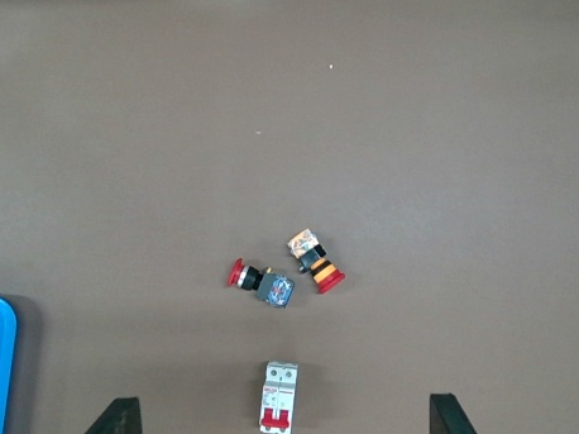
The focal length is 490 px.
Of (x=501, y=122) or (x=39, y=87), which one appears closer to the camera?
(x=501, y=122)

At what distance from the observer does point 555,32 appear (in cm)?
62.4

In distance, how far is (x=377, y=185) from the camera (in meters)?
0.62

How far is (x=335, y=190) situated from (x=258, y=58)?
200 millimetres

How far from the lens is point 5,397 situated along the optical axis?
600mm

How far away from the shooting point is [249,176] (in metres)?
0.63

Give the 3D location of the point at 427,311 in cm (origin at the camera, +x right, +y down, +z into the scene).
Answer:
(17.4, 12.0, 60.5)

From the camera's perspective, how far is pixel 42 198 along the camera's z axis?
64.7 cm

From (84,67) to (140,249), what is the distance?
0.25 metres

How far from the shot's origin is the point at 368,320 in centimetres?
60.9

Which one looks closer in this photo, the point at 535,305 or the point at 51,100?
the point at 535,305

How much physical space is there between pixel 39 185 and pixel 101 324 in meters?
0.20

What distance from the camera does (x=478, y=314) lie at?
60.1 centimetres

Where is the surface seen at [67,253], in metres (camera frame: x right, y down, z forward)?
(-0.283, 0.047, 0.639)

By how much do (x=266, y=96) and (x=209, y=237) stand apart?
0.20m

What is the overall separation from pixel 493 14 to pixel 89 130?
551 mm

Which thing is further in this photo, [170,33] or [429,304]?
[170,33]

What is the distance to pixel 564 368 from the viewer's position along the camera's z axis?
58.9 cm

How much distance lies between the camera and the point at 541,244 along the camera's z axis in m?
0.60

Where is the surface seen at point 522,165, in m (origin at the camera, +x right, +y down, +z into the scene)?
(0.300, -0.067, 0.613)

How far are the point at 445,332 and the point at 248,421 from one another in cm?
27.1
